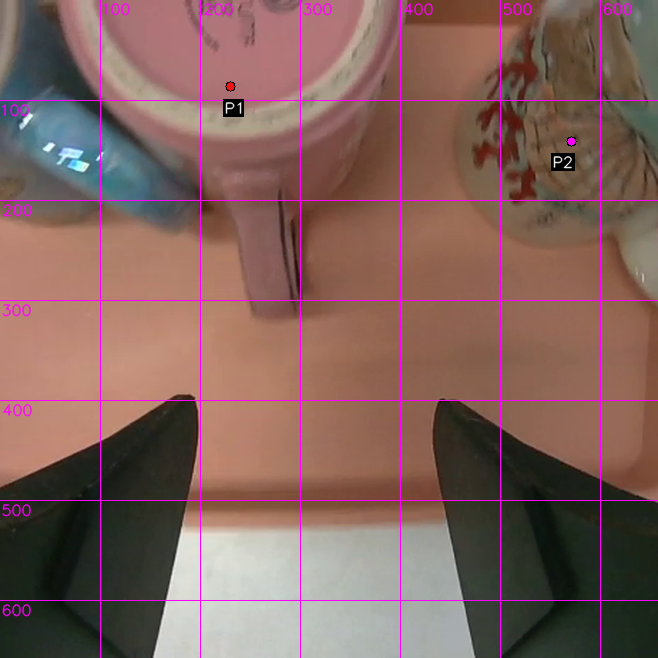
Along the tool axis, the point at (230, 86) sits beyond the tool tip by 0.047 m.
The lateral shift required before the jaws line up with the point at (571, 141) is 0.077 m right.
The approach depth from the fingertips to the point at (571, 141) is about 0.071 m.
